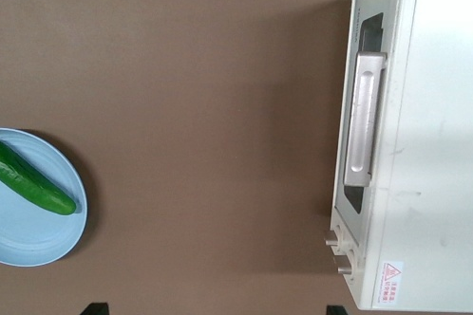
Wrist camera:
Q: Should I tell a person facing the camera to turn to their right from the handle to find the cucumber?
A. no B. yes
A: B
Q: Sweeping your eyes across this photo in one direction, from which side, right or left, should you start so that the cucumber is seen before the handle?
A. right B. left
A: B
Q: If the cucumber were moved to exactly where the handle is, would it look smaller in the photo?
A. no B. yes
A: A
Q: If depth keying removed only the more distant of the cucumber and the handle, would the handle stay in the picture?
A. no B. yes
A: B
